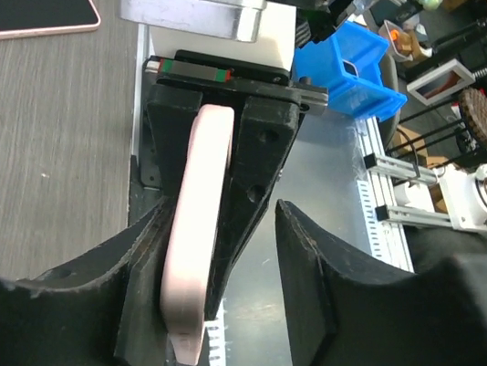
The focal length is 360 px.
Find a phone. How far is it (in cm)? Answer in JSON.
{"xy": [202, 213], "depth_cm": 10.7}
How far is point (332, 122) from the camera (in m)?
0.757
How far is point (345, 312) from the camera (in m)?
0.061
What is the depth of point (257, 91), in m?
0.142
